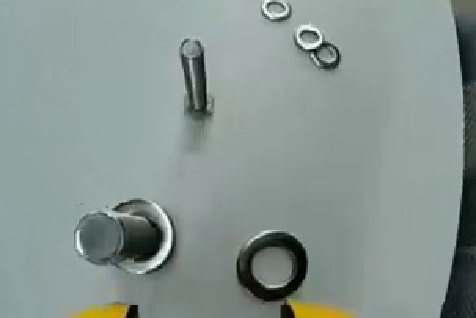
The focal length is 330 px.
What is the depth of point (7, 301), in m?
0.163
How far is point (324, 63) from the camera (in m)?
0.186
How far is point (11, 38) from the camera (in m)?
0.205
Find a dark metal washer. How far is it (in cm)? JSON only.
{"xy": [272, 240], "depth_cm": 16.5}
